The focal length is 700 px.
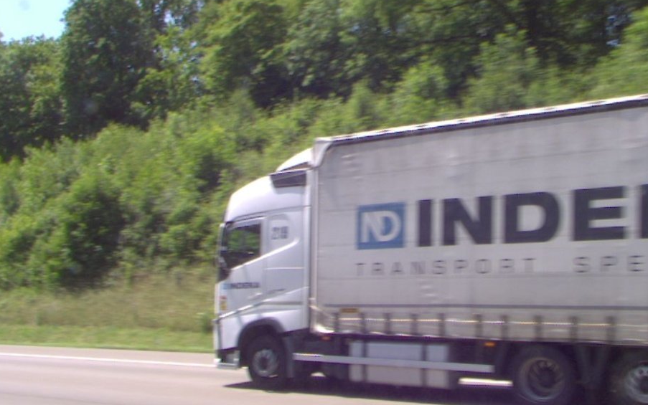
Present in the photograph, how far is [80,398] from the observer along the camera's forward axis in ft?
37.0

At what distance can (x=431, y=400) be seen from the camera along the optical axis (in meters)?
10.5

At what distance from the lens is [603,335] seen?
28.6 feet

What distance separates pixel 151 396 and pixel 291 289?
2.81 meters

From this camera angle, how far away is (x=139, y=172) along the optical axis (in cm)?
3770

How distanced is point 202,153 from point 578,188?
26833 millimetres

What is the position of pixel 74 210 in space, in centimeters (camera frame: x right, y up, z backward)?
(-1189, -44, -3510)

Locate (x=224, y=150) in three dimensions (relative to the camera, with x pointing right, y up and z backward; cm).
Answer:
(-499, 247, -3710)

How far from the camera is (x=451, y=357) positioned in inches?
395

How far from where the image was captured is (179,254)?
31699 millimetres

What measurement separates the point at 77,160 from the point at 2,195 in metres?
5.04

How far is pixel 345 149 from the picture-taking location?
39.4 feet

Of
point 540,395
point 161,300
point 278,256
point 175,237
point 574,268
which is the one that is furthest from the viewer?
point 175,237

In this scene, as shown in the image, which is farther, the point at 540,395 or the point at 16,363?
the point at 16,363

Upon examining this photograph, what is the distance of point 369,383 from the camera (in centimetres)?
1275

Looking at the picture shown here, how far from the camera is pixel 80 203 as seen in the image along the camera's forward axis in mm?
35232

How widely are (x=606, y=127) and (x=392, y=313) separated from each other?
3963mm

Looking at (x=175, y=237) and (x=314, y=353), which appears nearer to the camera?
(x=314, y=353)

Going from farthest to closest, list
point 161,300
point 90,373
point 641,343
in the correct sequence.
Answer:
point 161,300, point 90,373, point 641,343

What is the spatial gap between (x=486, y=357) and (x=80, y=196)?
2907 centimetres

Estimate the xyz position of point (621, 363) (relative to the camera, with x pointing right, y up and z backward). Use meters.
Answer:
(3.90, -2.01, -8.83)

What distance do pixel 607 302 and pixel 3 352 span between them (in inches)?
764

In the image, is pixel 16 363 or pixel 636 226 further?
pixel 16 363
